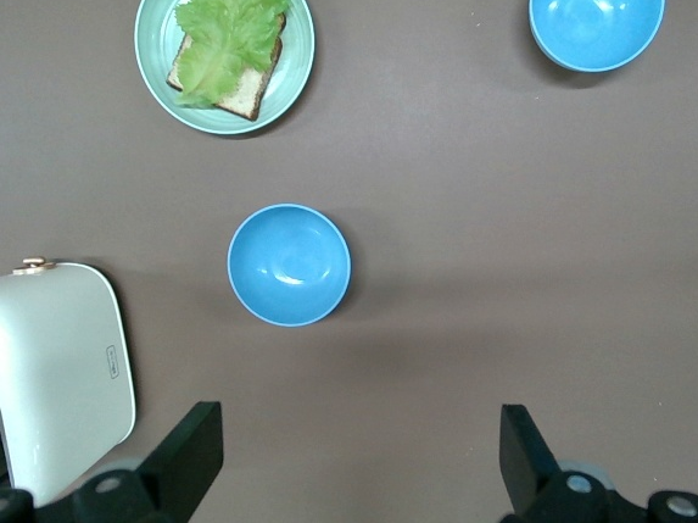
Tell me whether the jaws would still fall short of the blue bowl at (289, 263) once pushed 9 inches along their axis. yes
Is it a move to the right to line the TCP up with the blue bowl? no
